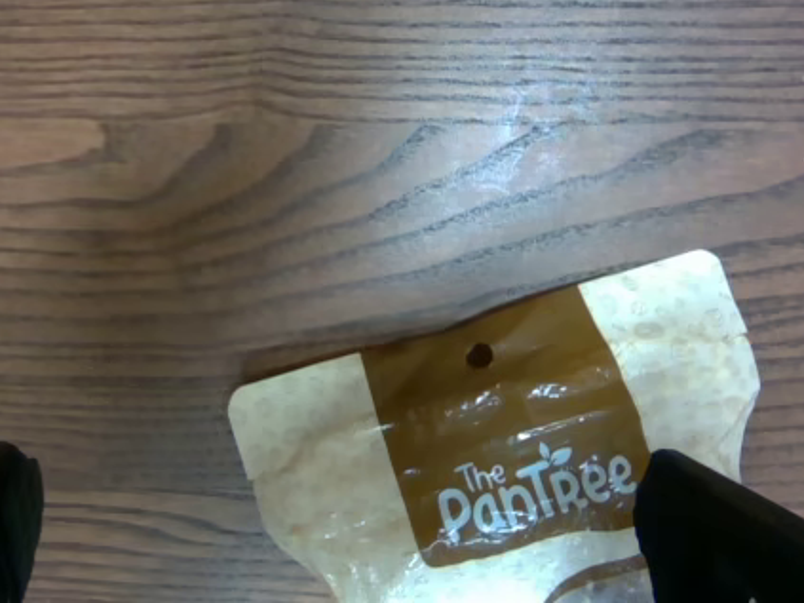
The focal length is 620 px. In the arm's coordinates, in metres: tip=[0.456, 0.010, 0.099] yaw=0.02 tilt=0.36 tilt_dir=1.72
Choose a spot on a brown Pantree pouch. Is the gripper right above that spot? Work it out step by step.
Brown Pantree pouch: pixel (447, 449)
Spot straight below the gripper: (336, 336)
Gap right in the image ≈ 0.032 m
Gap up in the image ≈ -0.027 m
Image right, in the arm's axes = (cos(yaw), sin(yaw)) = (cos(0.02), sin(0.02)) = (1.000, 0.020)
Image up, in the arm's axes = (-sin(yaw), cos(yaw)) = (-0.020, 1.000)
Move = gap right × image right + gap up × image up = 0.032 × (1.000, 0.020) + (-0.027) × (-0.020, 1.000) = (0.033, -0.026) m
New position = tip + move = (0.456, 0.010) + (0.033, -0.026) = (0.489, -0.016) m
Distance to move = √(0.033² + (-0.026)²) = 0.042 m
Lined up (within 0.02 m)? 0.042 ≥ 0.02, so no
